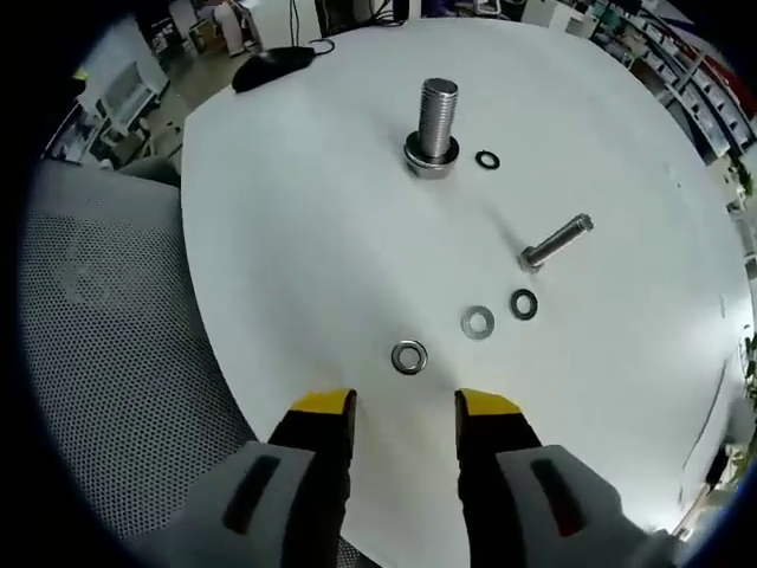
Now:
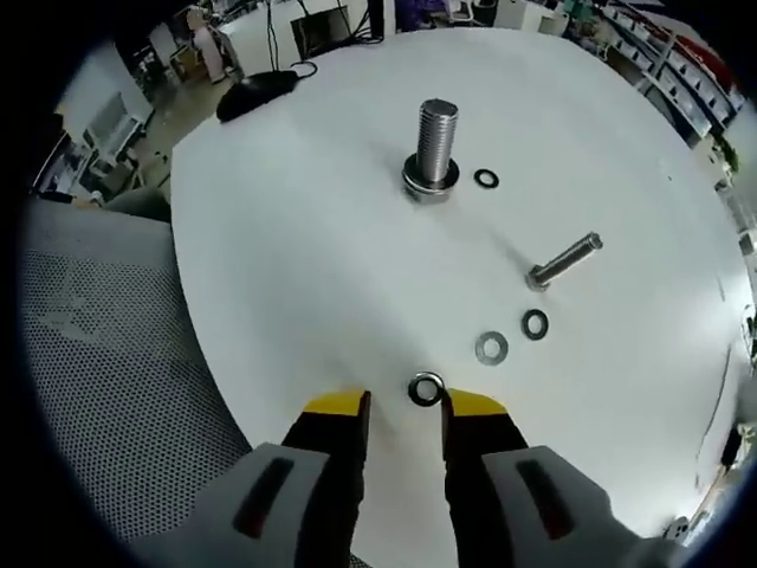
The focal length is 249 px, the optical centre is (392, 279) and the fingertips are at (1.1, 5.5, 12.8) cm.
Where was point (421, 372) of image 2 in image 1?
[405, 340]
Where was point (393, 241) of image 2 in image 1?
[390, 213]
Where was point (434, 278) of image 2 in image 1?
[427, 250]
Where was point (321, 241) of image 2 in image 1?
[322, 210]
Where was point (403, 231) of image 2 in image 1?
[401, 203]
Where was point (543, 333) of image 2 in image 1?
[531, 314]
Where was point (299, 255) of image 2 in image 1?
[301, 222]
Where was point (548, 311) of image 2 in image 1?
[538, 293]
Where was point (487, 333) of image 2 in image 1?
[475, 307]
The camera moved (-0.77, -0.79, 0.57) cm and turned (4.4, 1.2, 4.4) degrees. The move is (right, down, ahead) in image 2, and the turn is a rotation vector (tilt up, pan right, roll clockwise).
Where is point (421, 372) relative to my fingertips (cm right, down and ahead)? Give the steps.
Same point in image 1: (405, 340)
Lens distortion: small
With the camera's turn undone = (405, 340) rotated by (-4.4, -1.2, -4.4) degrees = (405, 360)
Shift in x = 405 − 421 = -16 px
Pixels from centre = 405 − 392 = 13 px
Depth = (focal length × move right − pixels from centre × move ahead) / shift = (249 × (-0.77) − 13 × 0.57) / (-16) = (-191.73 − 7.41) / (-16) = -199.14 / (-16) = 12.4 cm
Right of the camera ≈ 1.5 cm
Down from the camera ≈ 4.9 cm
Offset = (right, down, depth) − fingertips = (1.5, 4.9, 12.4) − (1.1, 5.5, 12.8) = (0.4, -0.6, -0.4) cm
If I closed now, would that point be between the fingertips? yes
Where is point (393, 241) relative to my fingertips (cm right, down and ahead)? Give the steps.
Same point in image 1: (390, 213)
Lens distortion: small
With the camera's turn undone = (390, 213) rotated by (-4.4, -1.2, -4.4) degrees = (381, 234)
Shift in x = 381 − 393 = -12 px
Pixels from centre = 381 − 392 = -11 px
Depth = (focal length × move right − pixels from centre × move ahead) / shift = (249 × (-0.77) − (-11) × 0.57) / (-12) = (-191.73 − (-6.27)) / (-12) = -185.46 / (-12) = 15.5 cm
Right of the camera = (x − centre x) × depth / focal length = (393 − 392) × 15.5 / 249 = 0.1 cm
Down from the camera = (y − centre y) × depth / focal length = (241 − 279) × 15.5 / 249 = -2.4 cm
Offset = (right, down, depth) − fingertips = (0.1, -2.4, 15.5) − (1.1, 5.5, 12.8) = (-1.0, -7.9, 2.7) cm
If I closed now, would that point be between the fingertips? no
